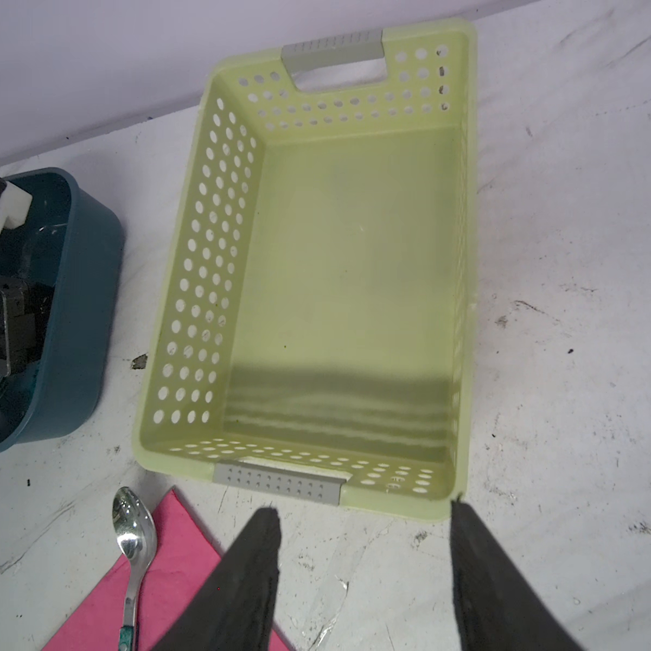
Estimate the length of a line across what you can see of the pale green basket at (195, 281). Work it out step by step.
Real span ≈ 29.8 cm
Edge pixels: (300, 499), (313, 41)
Span in pixels = √((313 - 300)² + (499 - 41)²) = 458 px
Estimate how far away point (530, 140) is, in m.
0.302
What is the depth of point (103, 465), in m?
0.337
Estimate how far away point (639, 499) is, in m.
0.230
